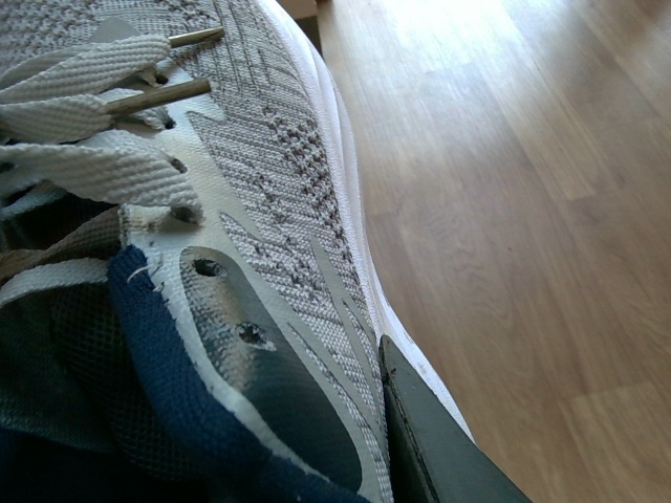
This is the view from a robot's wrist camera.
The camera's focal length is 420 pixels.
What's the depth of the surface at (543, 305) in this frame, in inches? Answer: 21in
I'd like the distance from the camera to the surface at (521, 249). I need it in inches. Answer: 22in
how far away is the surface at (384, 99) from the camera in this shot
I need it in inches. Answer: 28in
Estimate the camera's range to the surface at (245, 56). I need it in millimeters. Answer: 109mm
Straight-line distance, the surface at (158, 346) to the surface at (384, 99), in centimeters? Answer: 72cm
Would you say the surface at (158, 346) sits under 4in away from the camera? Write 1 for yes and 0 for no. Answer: 1
